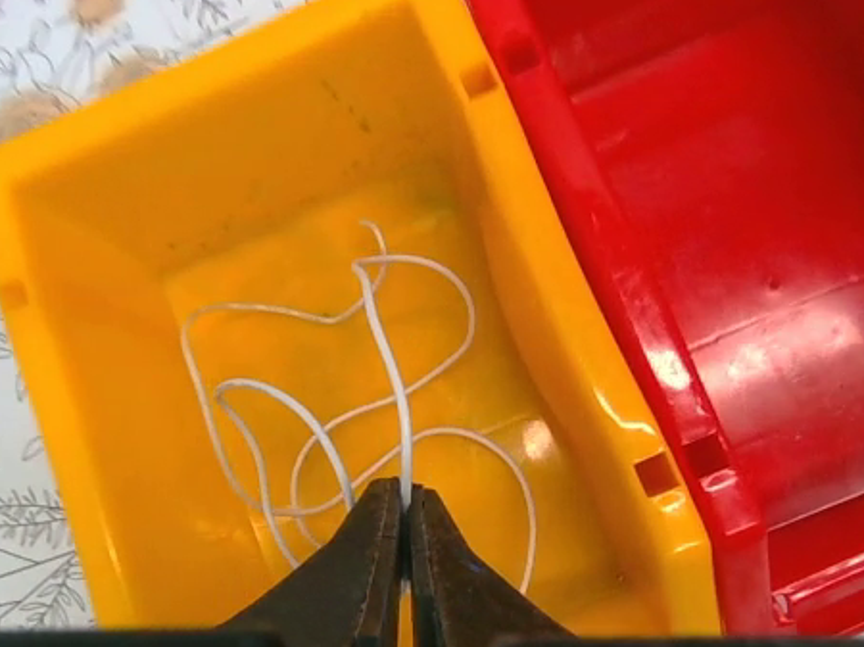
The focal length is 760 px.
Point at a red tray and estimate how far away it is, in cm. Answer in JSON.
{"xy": [784, 135], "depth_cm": 22.0}
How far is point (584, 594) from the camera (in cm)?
21.4
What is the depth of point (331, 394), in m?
0.23
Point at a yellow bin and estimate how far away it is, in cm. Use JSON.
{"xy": [194, 208], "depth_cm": 20.3}
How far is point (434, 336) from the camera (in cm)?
22.7
